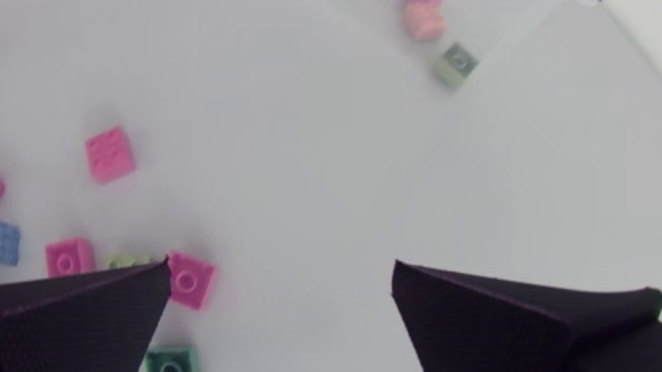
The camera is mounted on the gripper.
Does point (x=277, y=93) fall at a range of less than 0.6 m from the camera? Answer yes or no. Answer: yes
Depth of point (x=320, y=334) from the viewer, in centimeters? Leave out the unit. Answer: 23.3
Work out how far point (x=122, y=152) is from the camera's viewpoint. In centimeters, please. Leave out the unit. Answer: 22.8
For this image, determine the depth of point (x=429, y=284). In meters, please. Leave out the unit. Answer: 0.087
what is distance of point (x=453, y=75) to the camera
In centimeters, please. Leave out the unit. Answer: 29.7
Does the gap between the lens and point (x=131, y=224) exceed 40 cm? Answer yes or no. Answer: no
